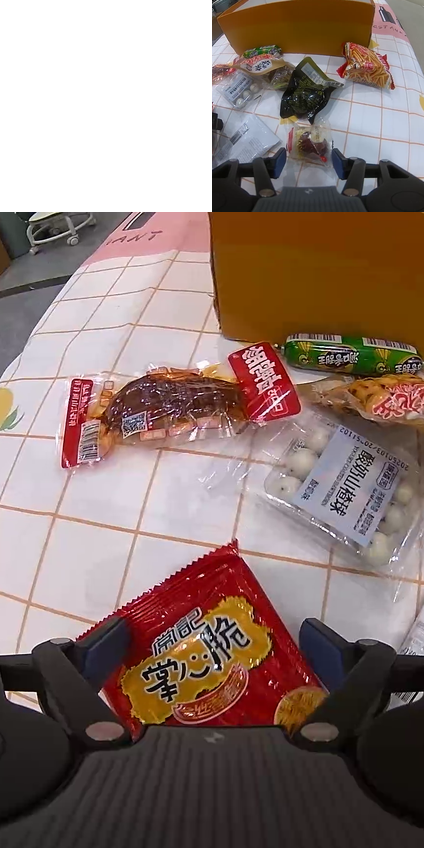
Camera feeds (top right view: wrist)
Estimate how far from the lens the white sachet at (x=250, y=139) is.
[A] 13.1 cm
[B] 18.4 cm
[B] 18.4 cm
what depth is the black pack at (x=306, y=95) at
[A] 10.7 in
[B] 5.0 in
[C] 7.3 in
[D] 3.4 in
[C] 7.3 in
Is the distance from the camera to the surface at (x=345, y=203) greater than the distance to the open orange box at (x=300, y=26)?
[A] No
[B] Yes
[A] No
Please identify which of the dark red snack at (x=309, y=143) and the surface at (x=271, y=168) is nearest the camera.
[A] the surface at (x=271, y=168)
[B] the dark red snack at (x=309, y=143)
[A] the surface at (x=271, y=168)
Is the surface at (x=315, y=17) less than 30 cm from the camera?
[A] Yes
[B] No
[A] Yes
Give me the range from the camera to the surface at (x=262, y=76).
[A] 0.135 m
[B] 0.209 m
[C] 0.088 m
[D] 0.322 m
[B] 0.209 m
